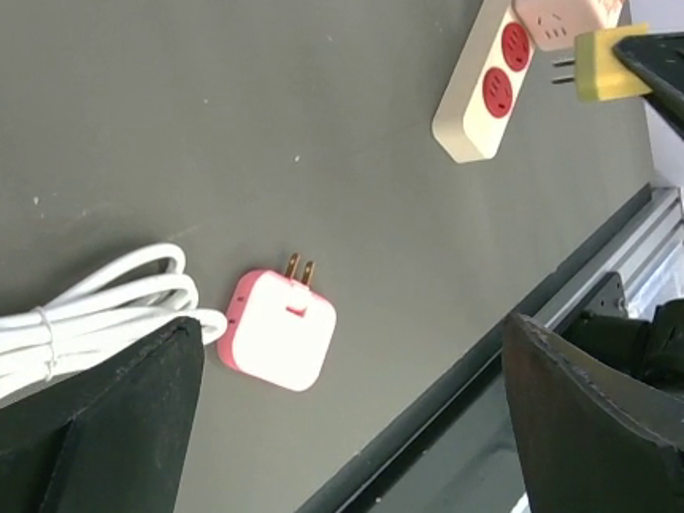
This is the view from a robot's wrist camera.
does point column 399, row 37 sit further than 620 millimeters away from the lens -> no
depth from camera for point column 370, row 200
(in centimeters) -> I'd estimate 41.1 centimeters.
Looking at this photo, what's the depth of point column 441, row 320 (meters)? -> Depth: 0.467 meters.
